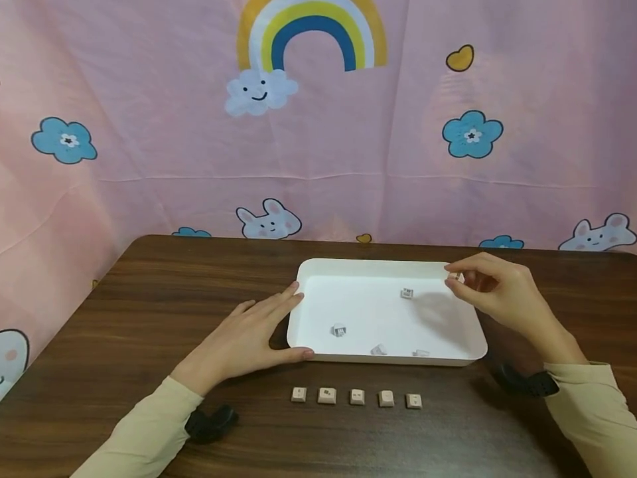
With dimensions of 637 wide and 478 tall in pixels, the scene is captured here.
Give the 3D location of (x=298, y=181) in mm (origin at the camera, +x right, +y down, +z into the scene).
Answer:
(-33, -108, 540)

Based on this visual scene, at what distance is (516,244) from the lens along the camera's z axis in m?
0.60

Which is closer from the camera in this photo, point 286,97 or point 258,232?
point 286,97

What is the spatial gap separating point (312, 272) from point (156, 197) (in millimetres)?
336

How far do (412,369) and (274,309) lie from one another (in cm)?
20.7

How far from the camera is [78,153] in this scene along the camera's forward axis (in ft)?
1.81

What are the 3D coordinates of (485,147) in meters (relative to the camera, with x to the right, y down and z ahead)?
(0.253, -0.154, 0.469)

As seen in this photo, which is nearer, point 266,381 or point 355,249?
point 266,381

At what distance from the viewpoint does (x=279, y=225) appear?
624mm

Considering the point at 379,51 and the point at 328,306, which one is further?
the point at 328,306

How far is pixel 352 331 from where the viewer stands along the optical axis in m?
0.47

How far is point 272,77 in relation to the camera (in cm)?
42.3

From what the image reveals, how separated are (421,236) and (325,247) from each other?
0.19 metres

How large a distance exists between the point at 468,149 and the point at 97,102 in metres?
0.56

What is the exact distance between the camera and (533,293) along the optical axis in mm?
355

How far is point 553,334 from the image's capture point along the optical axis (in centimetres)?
34.2

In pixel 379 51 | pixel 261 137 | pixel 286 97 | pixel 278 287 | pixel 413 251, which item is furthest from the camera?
pixel 413 251

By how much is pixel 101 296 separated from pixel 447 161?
0.62 metres

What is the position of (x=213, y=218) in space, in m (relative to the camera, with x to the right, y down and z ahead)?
(-0.204, -0.043, 0.633)

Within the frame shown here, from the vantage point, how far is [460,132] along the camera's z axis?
462mm

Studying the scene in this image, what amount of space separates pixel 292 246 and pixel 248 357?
0.991 feet

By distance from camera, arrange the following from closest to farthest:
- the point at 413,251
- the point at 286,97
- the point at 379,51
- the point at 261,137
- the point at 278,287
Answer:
the point at 379,51, the point at 286,97, the point at 261,137, the point at 278,287, the point at 413,251

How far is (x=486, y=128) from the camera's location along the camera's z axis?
44.8 cm
